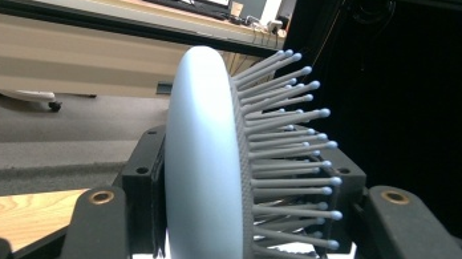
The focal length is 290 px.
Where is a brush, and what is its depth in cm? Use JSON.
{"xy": [221, 117], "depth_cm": 7.2}
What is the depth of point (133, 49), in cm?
123.8
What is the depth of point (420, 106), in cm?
108.8
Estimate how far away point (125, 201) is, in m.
0.072
